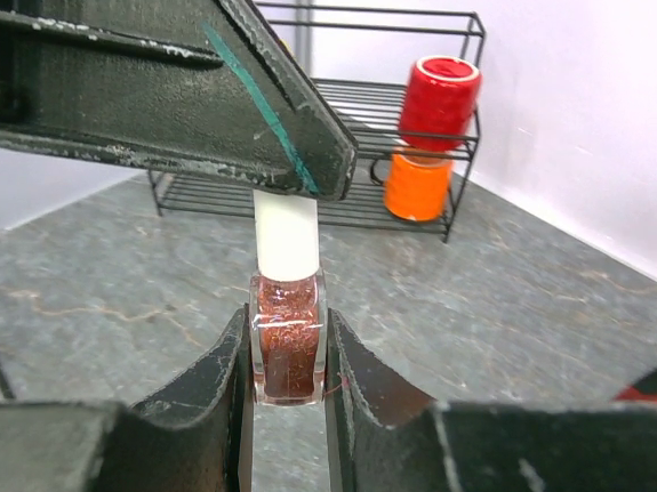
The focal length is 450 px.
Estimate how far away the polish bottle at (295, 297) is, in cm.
11.4
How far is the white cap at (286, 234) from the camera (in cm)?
10.9
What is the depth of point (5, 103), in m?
0.09
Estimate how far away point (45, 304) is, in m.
0.55
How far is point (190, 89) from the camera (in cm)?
9.4
